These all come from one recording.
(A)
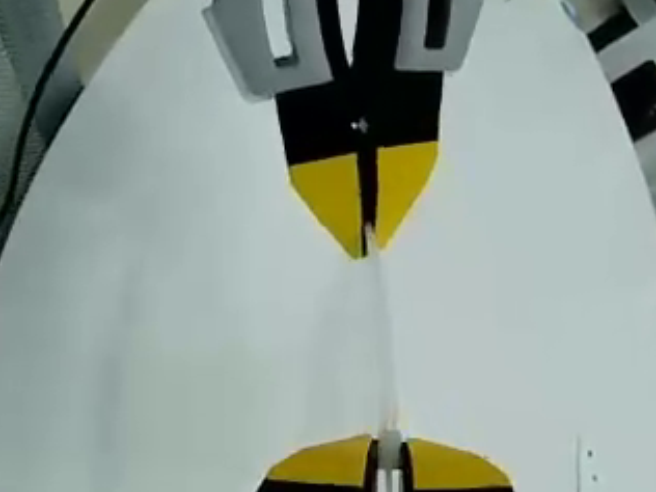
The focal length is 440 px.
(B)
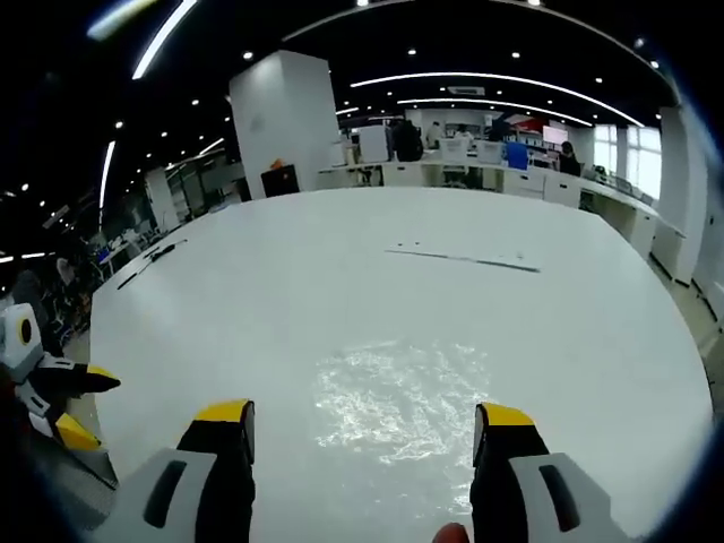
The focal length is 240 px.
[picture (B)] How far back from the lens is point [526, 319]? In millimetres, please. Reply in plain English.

About 254 mm.

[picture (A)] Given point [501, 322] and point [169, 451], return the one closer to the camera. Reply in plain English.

Point [169, 451] is closer.

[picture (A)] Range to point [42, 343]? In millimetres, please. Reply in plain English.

The depth is 209 mm.

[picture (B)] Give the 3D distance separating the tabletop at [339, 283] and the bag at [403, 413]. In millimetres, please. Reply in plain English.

The distance is about 238 mm.

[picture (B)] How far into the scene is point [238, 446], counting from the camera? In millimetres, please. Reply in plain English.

The depth is 61 mm.

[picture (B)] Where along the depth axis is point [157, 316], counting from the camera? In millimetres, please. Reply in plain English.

378 mm, roughly.

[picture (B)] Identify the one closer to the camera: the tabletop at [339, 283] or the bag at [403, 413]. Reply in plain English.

The nearer one is the bag.

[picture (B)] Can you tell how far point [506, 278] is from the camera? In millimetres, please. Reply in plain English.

332 mm or so.

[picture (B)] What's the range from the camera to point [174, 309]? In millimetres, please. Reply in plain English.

Maybe 391 mm.

